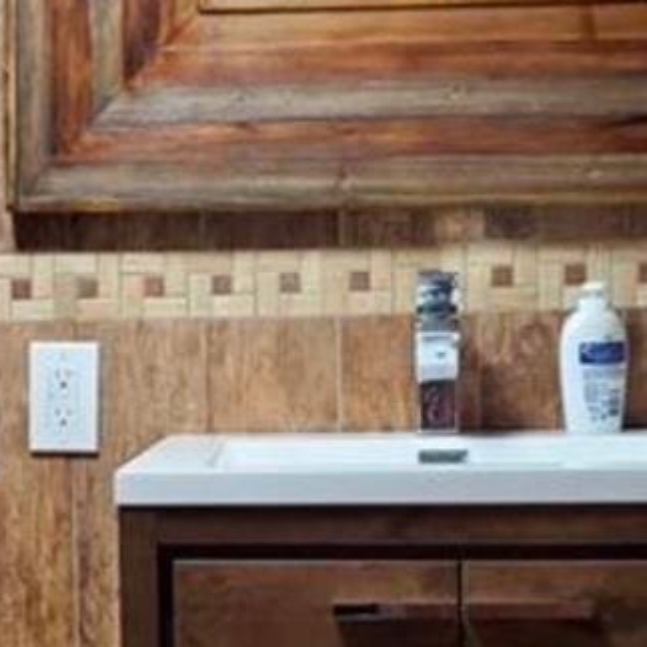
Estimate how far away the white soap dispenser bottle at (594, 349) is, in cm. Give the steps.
Endpoints: (593, 281), (593, 436)
Actual size ≈ 16.7 cm
Apparent size = 436 - 281 = 155 px
Focal length ≈ 1610 px
Distance from the camera = focal length · actual size / apparent size = 1610 · 16.7 / 155 = 173.5 cm
